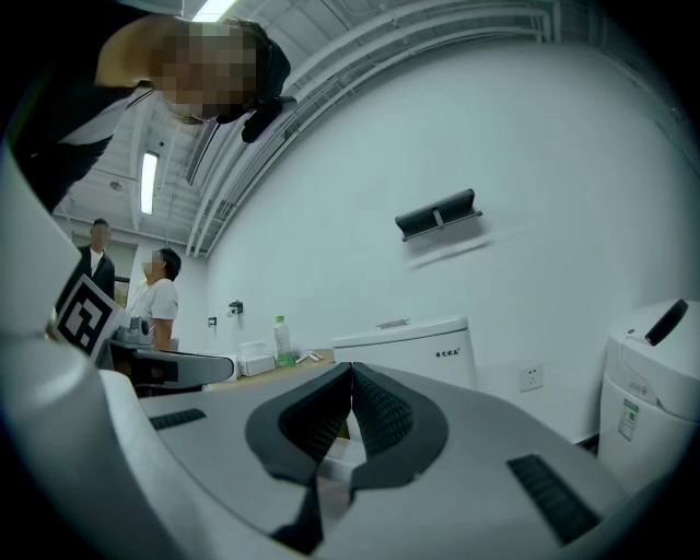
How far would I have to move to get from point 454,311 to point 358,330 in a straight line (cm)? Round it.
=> They're about 39 centimetres apart.
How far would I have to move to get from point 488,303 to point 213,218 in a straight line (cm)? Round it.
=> They're about 327 centimetres apart.
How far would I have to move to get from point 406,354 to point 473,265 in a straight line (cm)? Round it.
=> They're about 39 centimetres apart.
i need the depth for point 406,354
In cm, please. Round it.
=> About 33 centimetres.
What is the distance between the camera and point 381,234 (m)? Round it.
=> Estimated at 0.69 metres.
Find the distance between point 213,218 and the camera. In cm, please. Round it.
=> The camera is 207 centimetres from point 213,218.
